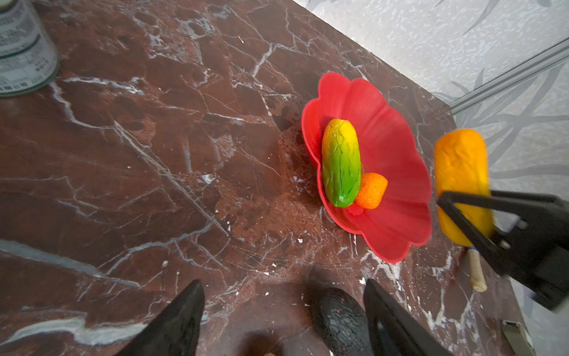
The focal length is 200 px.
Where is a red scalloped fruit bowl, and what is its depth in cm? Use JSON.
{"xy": [394, 226], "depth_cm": 29.0}
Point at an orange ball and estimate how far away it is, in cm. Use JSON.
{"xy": [374, 182], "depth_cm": 26.6}
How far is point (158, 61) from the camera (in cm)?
21.8
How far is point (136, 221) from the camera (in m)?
0.167
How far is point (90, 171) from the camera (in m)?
0.162
